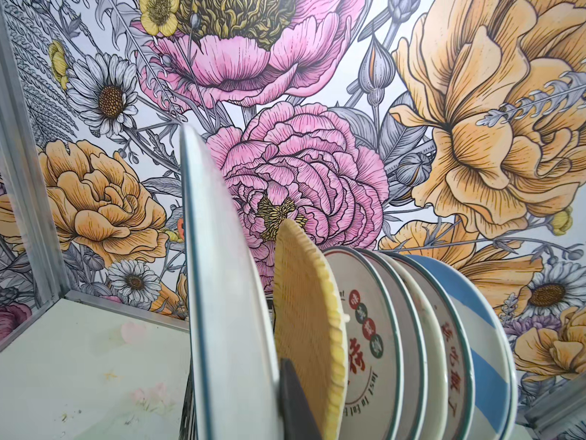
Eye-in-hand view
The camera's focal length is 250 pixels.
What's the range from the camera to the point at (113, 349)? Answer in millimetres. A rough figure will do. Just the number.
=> 452
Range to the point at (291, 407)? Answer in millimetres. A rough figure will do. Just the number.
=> 67
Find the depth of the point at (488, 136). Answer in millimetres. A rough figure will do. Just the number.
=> 401
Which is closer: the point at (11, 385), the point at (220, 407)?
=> point at (220, 407)
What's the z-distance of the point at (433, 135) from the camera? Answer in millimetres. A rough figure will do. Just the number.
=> 401
